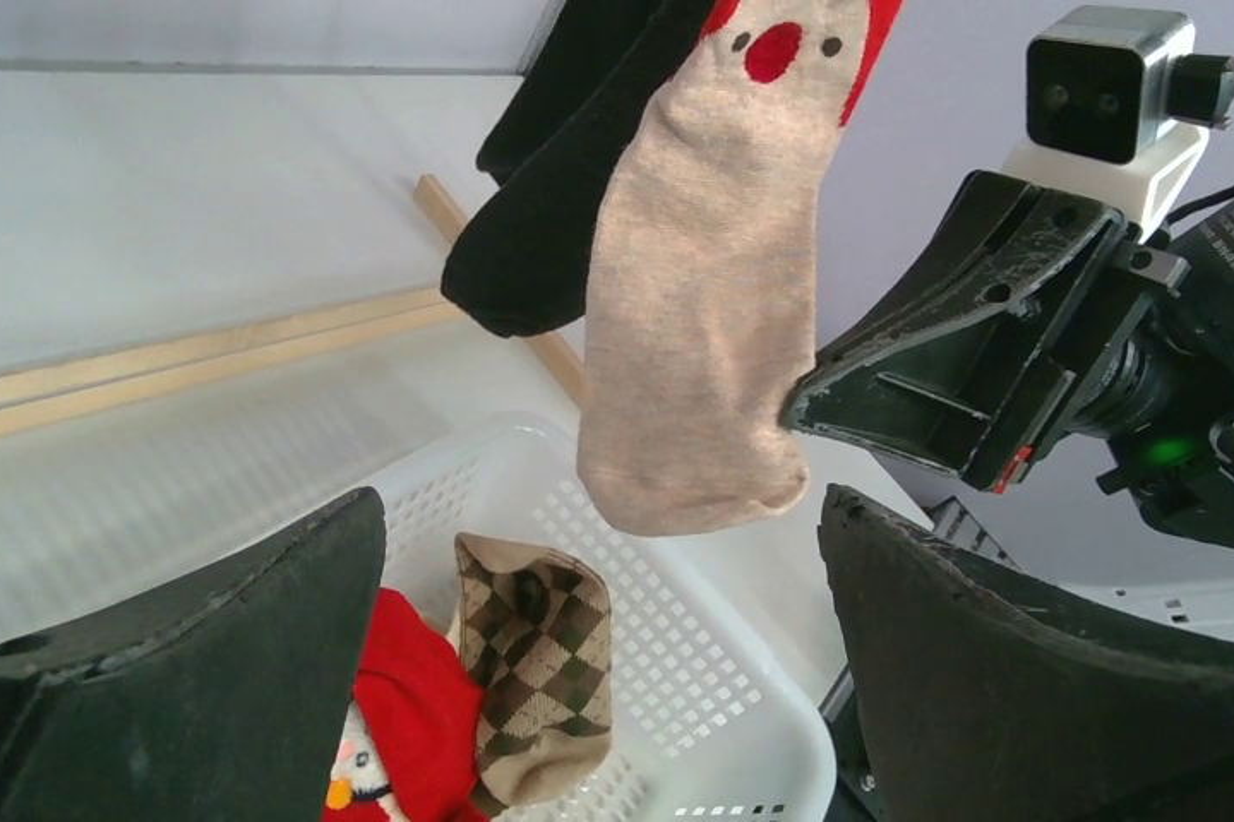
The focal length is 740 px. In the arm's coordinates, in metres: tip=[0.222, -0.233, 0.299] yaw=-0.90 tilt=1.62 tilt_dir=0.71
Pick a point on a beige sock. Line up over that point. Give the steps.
Beige sock: at (718, 257)
Where the gripper would land: below the image
Gap right in the image ≈ 0.039 m
Gap up in the image ≈ 0.106 m
Image right, in the arm's axes = (cos(yaw), sin(yaw)) = (cos(-0.90), sin(-0.90)) = (0.622, -0.783)
Image up, in the arm's axes = (-sin(yaw), cos(yaw)) = (0.783, 0.622)
Move = gap right × image right + gap up × image up = 0.039 × (0.622, -0.783) + 0.106 × (0.783, 0.622) = (0.107, 0.035) m
Target = tip + move = (0.222, -0.233) + (0.107, 0.035) = (0.329, -0.198) m
Distance to move = √(0.107² + 0.035²) = 0.113 m
Lined up to begin with (within 0.02 m)? 0.113 ≥ 0.02, so no
